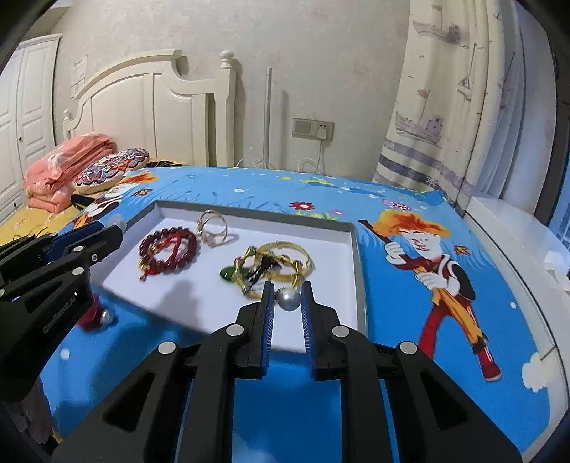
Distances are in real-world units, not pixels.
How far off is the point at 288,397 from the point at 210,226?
23.5 cm

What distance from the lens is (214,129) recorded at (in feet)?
2.917

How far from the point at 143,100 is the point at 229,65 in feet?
1.686

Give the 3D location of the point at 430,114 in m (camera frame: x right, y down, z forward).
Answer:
(0.425, -0.357, 0.472)

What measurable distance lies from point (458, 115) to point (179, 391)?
678 mm

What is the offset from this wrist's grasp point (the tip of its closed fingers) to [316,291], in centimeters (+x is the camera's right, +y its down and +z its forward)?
(2.8, 1.9, 8.2)

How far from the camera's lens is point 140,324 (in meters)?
0.160

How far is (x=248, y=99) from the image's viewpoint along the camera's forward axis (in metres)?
0.820

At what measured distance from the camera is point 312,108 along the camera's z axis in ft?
2.667

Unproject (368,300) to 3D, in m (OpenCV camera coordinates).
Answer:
(0.084, 0.067, 0.207)

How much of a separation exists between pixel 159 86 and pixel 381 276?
46.90 inches

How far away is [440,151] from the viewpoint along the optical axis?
0.510 m

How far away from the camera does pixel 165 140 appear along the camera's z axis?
0.923m

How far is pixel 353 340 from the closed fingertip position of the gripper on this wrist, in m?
0.067

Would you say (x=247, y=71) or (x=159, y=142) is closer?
(x=247, y=71)

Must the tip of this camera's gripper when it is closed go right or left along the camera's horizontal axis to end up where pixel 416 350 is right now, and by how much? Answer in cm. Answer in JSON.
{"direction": "right", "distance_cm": 4.2}

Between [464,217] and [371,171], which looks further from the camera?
[371,171]

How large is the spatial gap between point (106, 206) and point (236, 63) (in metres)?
0.810

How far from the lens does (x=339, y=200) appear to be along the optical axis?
0.395 m

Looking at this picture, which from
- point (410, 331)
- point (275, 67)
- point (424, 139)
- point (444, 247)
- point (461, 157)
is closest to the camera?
point (410, 331)

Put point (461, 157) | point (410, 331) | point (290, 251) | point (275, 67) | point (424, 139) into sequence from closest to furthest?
point (410, 331)
point (290, 251)
point (461, 157)
point (424, 139)
point (275, 67)

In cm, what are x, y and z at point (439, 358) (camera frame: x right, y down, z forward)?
(14.3, 11.5, 14.4)

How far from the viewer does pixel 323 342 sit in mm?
69

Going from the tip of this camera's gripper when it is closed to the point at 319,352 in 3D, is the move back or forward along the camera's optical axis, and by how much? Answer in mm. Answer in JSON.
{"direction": "back", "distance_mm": 65}

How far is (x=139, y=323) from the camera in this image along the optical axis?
160 mm

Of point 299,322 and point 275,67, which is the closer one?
point 299,322

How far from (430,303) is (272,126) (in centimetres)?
90.0
